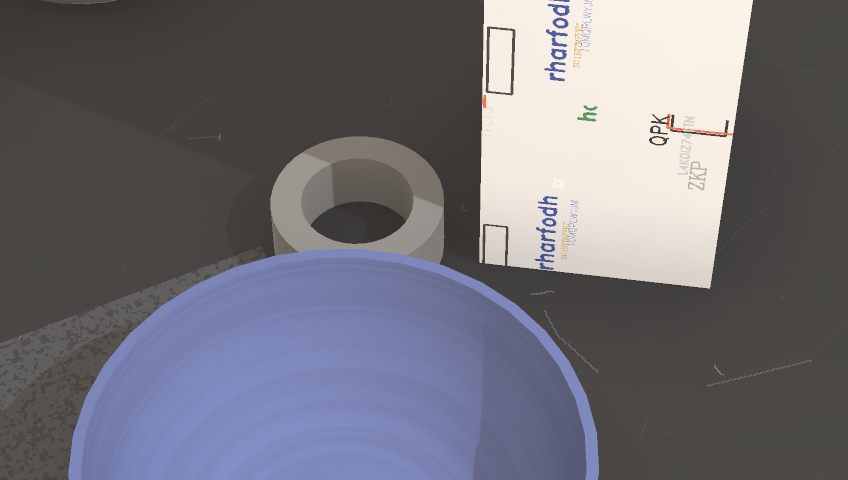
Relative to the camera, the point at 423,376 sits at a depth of 59 centimetres.
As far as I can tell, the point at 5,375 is 61 centimetres from the camera.
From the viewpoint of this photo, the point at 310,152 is 64 centimetres away.
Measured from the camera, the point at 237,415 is 58 centimetres away.
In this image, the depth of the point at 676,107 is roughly 57 centimetres.
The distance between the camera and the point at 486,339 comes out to 57 centimetres.
